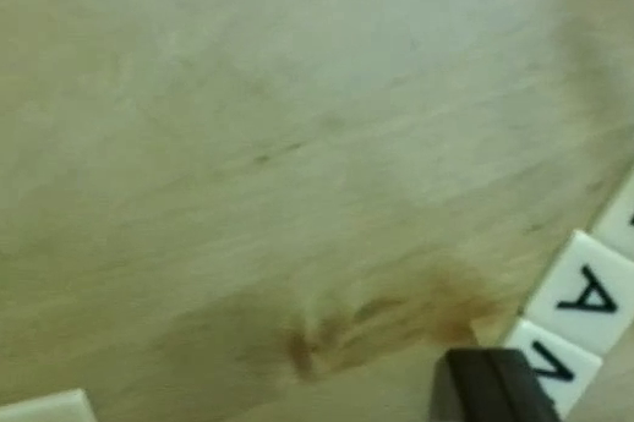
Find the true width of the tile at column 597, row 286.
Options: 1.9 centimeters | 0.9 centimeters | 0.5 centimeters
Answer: 1.9 centimeters
